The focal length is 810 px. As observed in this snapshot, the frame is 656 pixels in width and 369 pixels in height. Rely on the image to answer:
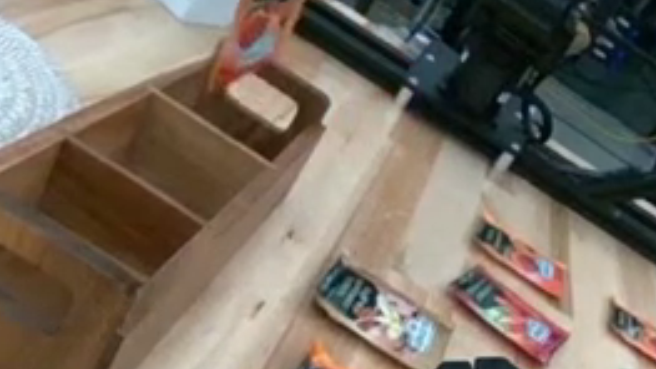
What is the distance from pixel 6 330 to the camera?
0.268 meters

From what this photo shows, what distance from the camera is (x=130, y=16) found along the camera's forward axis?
600mm

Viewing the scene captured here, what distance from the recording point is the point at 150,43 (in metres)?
0.575

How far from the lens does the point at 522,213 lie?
2.220ft

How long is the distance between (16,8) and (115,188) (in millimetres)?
234

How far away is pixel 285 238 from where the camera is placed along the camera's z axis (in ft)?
1.463

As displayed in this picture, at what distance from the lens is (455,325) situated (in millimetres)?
456

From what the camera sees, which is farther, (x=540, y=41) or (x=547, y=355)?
(x=540, y=41)

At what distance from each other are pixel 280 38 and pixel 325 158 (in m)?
0.155

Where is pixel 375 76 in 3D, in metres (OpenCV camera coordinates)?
(0.046, -0.100, 0.768)

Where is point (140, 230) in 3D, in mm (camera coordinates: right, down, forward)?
(-74, 19, 334)

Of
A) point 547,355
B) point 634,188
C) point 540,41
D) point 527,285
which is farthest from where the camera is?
point 634,188

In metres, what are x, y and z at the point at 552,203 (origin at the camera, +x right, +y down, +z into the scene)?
(0.209, 0.018, 0.739)

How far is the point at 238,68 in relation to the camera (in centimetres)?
40.7

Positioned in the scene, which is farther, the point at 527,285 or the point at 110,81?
the point at 527,285

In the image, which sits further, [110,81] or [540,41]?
[540,41]

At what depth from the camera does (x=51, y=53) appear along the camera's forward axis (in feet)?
1.596

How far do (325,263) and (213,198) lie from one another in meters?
0.079

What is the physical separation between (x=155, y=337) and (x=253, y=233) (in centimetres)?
11.4

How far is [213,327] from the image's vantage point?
0.352m

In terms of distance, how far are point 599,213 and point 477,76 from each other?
0.179m

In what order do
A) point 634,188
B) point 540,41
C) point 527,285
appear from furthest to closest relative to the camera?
point 634,188
point 540,41
point 527,285

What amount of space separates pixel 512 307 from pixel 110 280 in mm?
317
